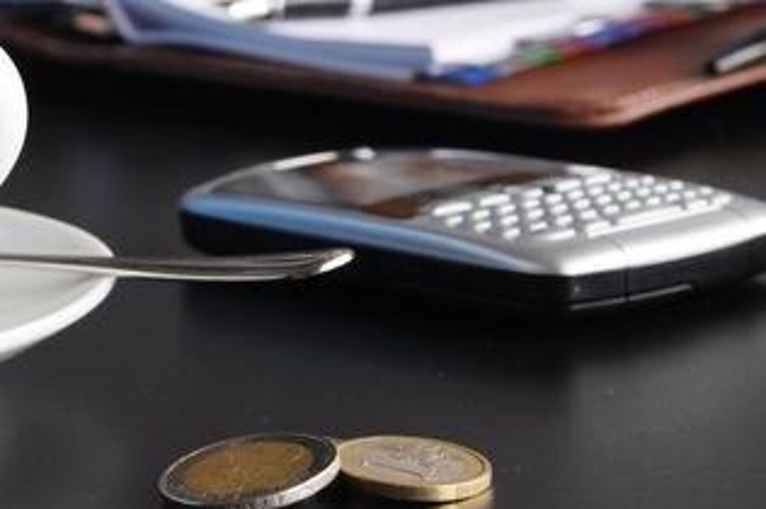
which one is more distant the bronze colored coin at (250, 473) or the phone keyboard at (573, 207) the phone keyboard
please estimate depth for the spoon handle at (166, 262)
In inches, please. ~23.4 inches
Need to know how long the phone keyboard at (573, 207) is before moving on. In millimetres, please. ~55 millimetres
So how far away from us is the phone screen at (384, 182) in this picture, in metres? ~0.664 metres
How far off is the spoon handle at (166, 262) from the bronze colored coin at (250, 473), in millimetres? ~59 millimetres
